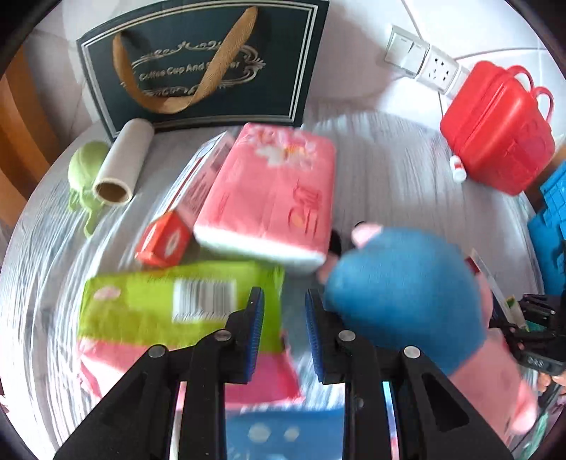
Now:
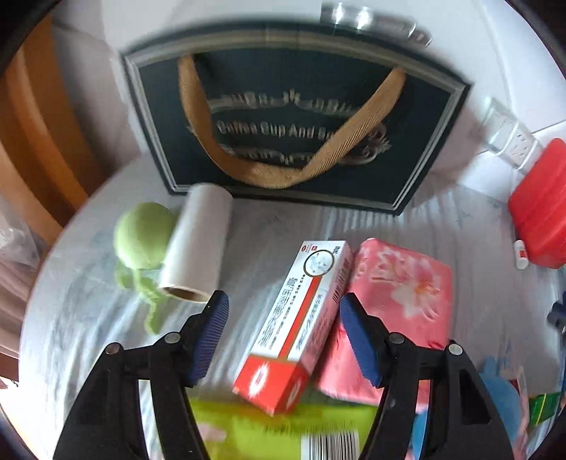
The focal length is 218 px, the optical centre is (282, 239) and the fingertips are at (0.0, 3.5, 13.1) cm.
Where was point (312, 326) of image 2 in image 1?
[189, 184]
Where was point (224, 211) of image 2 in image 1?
[144, 134]
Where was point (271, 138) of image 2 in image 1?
[174, 76]
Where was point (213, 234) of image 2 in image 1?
[134, 148]
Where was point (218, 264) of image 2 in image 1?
[137, 170]
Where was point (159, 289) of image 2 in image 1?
[95, 196]
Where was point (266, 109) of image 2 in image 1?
[169, 56]
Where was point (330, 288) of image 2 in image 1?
[208, 160]
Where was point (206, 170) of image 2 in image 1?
[134, 112]
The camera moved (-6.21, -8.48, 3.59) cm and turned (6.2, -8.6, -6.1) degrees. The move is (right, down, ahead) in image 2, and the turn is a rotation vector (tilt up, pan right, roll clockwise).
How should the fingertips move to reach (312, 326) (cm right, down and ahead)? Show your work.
Match in image 1: (189, 184)
Lens distortion: too large to triangulate
Depth ~ 12.8 cm
Right of the camera ~ 1.9 cm
Down from the camera ~ 5.4 cm
From the fingertips = (right, down, depth) - fingertips = (1.9, 5.4, 12.8) - (0.0, 3.5, 13.1) = (1.9, 1.9, -0.3) cm
Between the fingers? no
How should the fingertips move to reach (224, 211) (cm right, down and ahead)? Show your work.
Match in image 1: (144, 134)
Lens distortion: too large to triangulate
Depth ~ 18.3 cm
Right of the camera = (x - centre x) * depth / focal length = (224 - 282) * 18.3 / 218 = -4.9 cm
Down from the camera = (y - centre y) * depth / focal length = (211 - 239) * 18.3 / 218 = -2.4 cm
From the fingertips = (right, down, depth) - fingertips = (-4.9, -2.4, 18.3) - (0.0, 3.5, 13.1) = (-4.9, -5.9, 5.2) cm
Between the fingers? no
